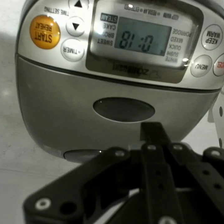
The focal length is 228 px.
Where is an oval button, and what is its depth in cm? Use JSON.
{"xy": [124, 110], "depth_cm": 22.2}
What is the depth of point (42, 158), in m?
0.661
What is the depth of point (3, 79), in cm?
50.7
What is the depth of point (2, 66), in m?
0.469
